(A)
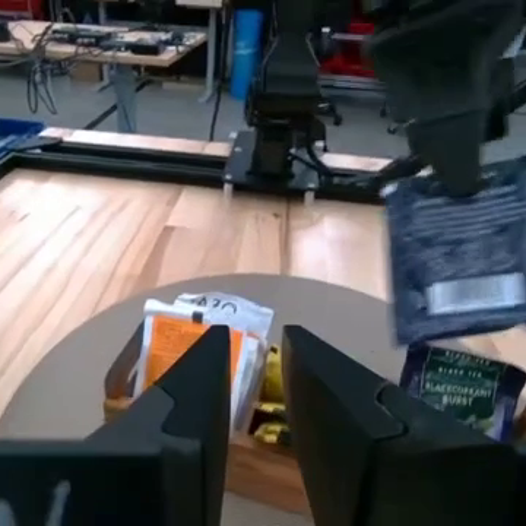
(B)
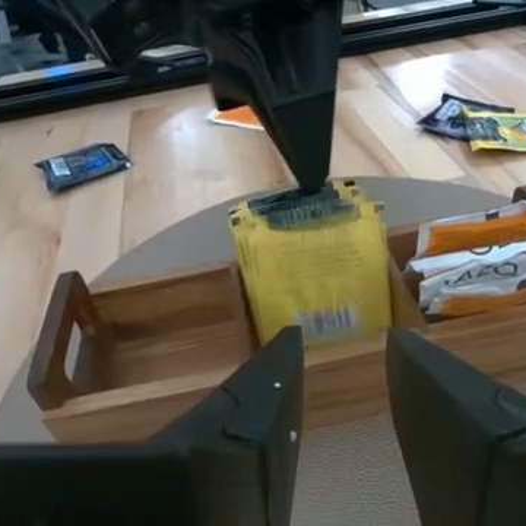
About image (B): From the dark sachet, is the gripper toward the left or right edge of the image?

right

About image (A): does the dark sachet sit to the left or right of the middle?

right

